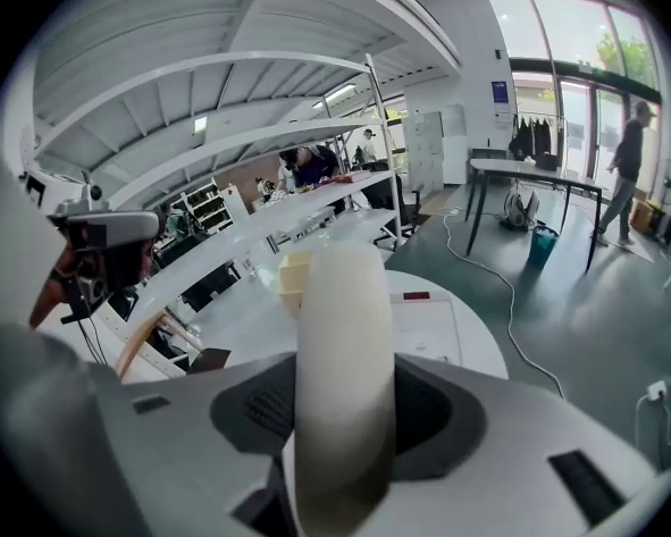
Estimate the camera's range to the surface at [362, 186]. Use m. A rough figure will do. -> Roughly 1.11 meters.
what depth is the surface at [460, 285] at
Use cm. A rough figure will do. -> Roughly 106 centimeters.
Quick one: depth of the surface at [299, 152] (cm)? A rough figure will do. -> Roughly 144 centimeters.
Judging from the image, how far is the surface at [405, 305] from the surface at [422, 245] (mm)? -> Roughly 1560 millimeters.
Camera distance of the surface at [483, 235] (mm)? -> Roughly 1393 millimeters.
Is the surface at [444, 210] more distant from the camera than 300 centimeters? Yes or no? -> No.
